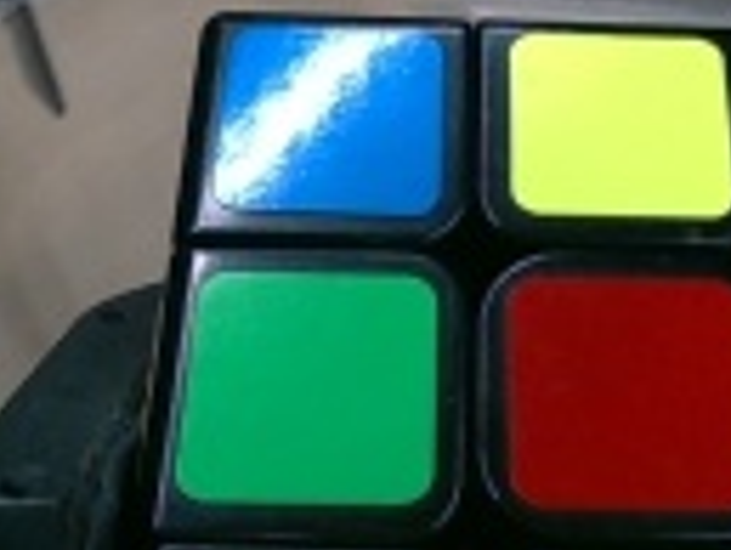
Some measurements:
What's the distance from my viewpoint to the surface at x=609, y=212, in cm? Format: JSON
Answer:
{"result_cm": 8.4}
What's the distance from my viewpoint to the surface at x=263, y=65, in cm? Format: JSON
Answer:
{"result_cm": 9.3}
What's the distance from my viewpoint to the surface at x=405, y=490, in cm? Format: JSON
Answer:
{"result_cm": 7.5}
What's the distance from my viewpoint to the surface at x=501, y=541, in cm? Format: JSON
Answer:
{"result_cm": 7.3}
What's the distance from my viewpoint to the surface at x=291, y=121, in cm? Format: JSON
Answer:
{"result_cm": 9.0}
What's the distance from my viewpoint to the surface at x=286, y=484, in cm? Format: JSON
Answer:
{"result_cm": 7.6}
